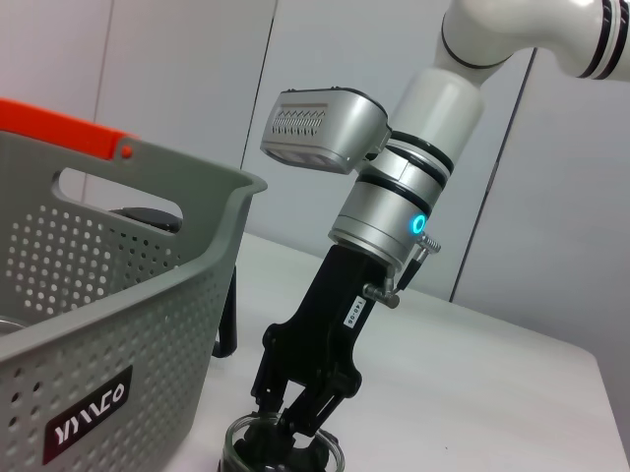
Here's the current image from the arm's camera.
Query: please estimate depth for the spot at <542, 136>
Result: 85.6 cm
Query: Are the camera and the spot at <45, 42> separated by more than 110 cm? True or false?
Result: False
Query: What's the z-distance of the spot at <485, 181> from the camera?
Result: 88.5 cm
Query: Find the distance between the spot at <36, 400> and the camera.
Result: 22.9 cm
